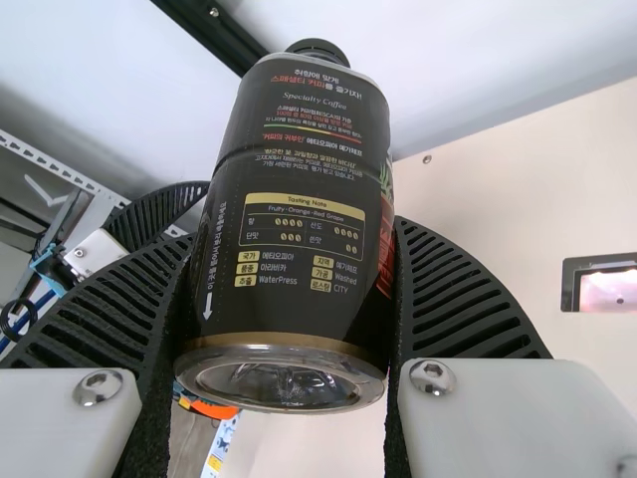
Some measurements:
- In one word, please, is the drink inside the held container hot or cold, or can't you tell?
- Unknown
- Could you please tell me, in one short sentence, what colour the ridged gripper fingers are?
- The ridged gripper fingers are black.
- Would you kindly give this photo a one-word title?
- Coffee
- Which is closest to the camera between the bottle seen at <289, 218> and the spot at pixel <559, 43>? Use a full sentence.
- Comparing the bottle seen at <289, 218> and the spot at pixel <559, 43>, the smaller distance from the camera belongs to the bottle seen at <289, 218>.
